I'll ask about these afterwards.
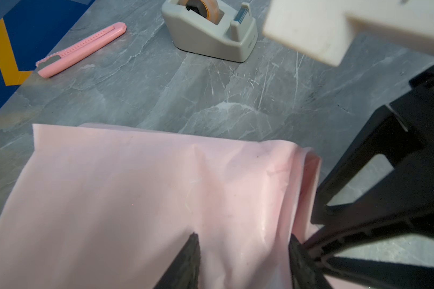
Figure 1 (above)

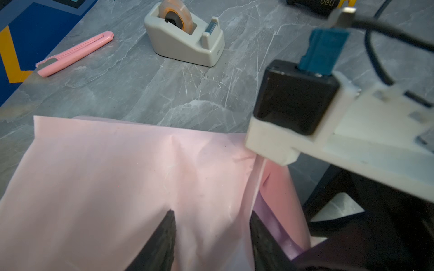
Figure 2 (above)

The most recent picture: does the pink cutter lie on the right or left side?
left
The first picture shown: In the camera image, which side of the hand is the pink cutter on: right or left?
left
